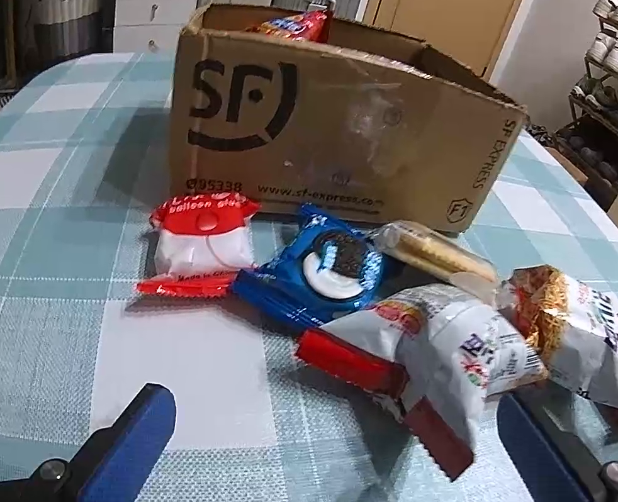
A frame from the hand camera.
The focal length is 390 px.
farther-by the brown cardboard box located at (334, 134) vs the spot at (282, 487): 7.3 cm
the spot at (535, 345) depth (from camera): 16.4 cm
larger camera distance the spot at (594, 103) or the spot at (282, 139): The spot at (594, 103)
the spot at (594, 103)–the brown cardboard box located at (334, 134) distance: 171.5 cm
